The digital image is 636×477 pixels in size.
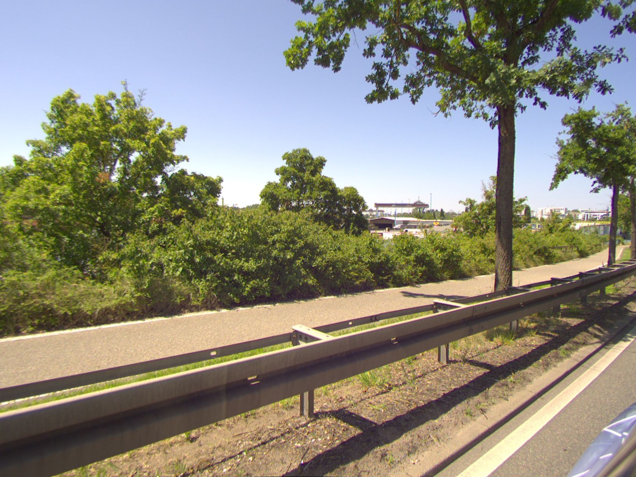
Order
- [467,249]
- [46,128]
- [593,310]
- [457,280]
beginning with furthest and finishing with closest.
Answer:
[467,249] → [457,280] → [46,128] → [593,310]

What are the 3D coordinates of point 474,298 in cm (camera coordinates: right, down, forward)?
(309, 115, 799)

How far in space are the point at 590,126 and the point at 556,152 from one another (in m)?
2.30

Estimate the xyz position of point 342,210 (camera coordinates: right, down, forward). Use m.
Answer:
(1.13, -1.23, 18.40)

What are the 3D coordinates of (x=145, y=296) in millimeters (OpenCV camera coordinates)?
(-2556, 823, 5734)

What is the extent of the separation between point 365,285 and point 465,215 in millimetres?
16903

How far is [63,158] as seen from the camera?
24.4 feet

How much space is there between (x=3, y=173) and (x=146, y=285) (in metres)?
4.71

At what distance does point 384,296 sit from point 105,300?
5.19 metres

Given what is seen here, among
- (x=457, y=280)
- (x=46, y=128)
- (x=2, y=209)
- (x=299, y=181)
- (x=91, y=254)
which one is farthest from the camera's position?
(x=299, y=181)

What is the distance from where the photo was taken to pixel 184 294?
6.10 metres

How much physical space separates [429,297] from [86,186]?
22.8 feet

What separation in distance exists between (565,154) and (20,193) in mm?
17573

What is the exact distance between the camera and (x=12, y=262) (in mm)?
5506

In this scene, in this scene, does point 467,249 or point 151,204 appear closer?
point 151,204

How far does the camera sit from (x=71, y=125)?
7273 millimetres

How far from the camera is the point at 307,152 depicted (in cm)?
1662

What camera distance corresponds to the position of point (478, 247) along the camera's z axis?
14.6m

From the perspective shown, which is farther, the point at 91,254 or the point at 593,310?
the point at 593,310

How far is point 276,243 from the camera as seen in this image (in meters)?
7.74

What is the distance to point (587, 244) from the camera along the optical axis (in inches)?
1131

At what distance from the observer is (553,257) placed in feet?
68.2

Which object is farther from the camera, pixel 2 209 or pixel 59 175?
pixel 59 175
